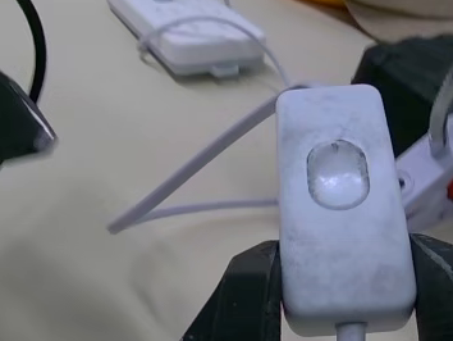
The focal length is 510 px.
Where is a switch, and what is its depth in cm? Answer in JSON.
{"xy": [341, 203], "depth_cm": 9.8}
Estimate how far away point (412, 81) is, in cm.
35.2
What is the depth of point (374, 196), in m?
0.098
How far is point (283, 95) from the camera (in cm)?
11.2
